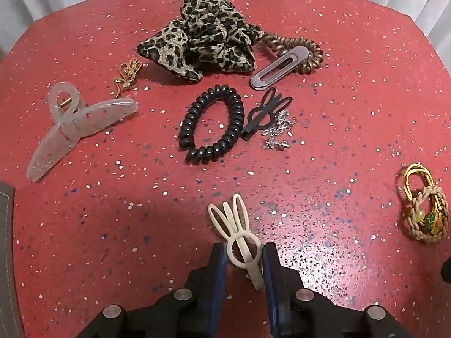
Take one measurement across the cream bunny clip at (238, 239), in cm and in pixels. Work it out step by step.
True size ≈ 5.5 cm
Opposite edges: (223, 202), (260, 289)
Size in the image = √((260 - 223)² + (289 - 202)²) = 95 px
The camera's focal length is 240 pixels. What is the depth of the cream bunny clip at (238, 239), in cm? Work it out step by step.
Depth = focal length · true size / size in the image = 240 · 5.5 / 95 = 13.9 cm
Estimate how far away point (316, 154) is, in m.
0.162
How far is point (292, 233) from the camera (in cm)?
14.4
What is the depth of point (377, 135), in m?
0.174
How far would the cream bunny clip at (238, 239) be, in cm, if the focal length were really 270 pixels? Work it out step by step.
Depth = focal length · true size / size in the image = 270 · 5.5 / 95 = 15.6 cm
